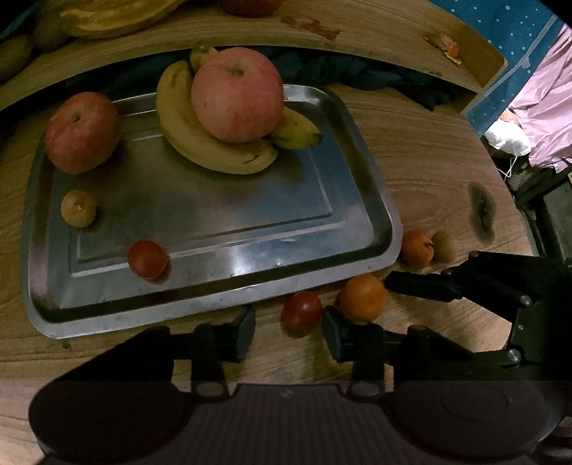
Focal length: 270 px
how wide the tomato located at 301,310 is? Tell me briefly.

My estimate is 1.1 inches.

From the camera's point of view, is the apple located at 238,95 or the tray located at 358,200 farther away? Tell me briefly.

The tray, it's more distant.

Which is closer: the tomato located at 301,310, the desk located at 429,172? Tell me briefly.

The tomato, it seems.

